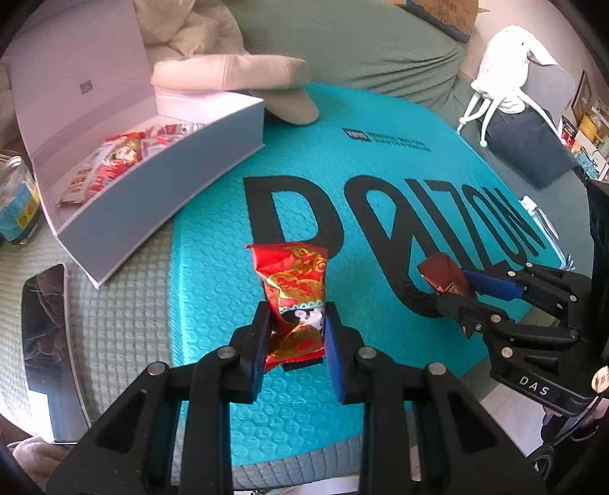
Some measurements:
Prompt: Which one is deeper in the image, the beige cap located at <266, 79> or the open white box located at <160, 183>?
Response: Probably the beige cap.

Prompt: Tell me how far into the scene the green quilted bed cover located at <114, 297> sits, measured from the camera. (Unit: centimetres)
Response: It's about 12.5 centimetres away.

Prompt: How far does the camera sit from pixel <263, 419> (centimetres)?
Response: Maybe 9.9 centimetres.

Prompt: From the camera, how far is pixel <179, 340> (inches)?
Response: About 4.7 inches.

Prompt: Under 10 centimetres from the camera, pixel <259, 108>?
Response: no

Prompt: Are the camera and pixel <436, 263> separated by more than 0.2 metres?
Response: no

